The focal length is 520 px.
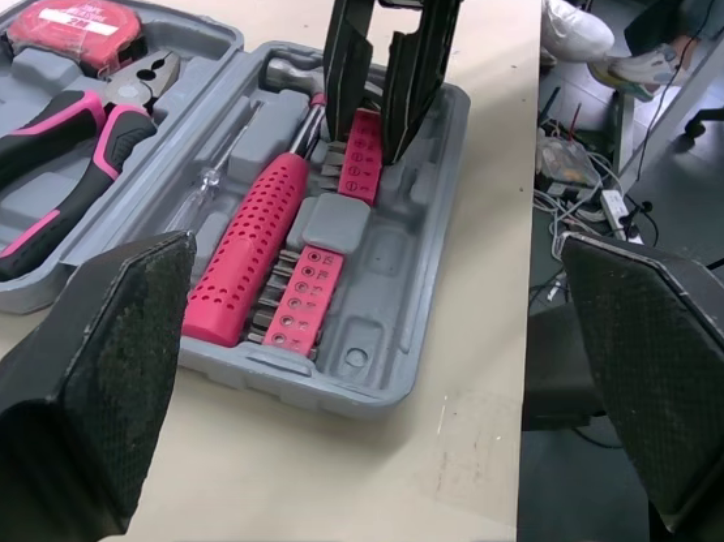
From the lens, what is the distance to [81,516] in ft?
0.20

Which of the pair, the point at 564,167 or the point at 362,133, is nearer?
the point at 362,133

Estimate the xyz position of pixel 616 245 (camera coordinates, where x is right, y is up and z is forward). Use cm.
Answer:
(4.1, 0.4, 8.4)

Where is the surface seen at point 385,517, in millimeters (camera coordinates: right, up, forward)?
(7, -77, 158)

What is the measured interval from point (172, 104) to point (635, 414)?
23.4 centimetres

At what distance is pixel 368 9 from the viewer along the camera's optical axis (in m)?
0.23

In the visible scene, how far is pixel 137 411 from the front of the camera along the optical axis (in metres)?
0.07

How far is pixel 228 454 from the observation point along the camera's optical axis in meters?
0.16

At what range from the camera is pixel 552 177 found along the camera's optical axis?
1.17 meters

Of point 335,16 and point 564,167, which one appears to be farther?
point 564,167

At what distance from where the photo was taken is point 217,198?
226mm

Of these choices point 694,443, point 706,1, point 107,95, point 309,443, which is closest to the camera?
point 694,443

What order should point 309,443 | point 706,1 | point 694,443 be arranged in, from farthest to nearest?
1. point 706,1
2. point 309,443
3. point 694,443

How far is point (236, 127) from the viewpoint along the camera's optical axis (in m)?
0.24

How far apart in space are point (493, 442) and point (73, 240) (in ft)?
0.55

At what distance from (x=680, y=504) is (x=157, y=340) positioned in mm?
76

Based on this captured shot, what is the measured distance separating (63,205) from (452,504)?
178 millimetres

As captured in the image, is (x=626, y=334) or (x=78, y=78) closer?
(x=626, y=334)

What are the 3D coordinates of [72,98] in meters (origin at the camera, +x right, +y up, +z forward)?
(-0.128, 0.076, 0.224)

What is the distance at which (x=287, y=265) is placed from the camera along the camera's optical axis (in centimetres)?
19.9

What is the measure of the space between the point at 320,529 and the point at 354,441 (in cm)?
3.1

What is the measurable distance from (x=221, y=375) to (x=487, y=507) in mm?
97

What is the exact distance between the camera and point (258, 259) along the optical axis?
0.633ft
